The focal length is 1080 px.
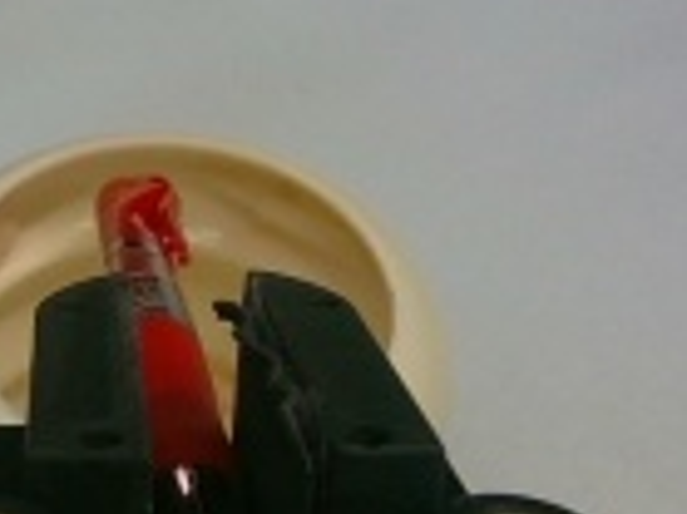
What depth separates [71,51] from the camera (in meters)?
0.390

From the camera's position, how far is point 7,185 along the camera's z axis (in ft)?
0.652

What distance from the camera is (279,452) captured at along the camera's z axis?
0.085 metres

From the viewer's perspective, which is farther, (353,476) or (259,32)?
(259,32)

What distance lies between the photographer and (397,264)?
204 millimetres

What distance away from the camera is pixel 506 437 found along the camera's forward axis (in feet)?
1.012

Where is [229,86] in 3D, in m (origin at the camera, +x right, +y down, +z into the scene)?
(-0.042, -0.061, 0.393)

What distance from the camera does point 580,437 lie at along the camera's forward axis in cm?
31.4

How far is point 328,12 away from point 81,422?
0.374 metres

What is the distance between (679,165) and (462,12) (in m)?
0.104

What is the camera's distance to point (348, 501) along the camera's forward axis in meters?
0.078

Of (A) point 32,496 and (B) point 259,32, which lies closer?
(A) point 32,496

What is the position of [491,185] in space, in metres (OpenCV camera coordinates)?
(0.046, -0.023, 0.382)

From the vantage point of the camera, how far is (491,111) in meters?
0.411

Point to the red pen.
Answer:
(160, 353)

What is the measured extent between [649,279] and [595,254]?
17mm

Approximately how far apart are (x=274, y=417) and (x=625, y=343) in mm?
270
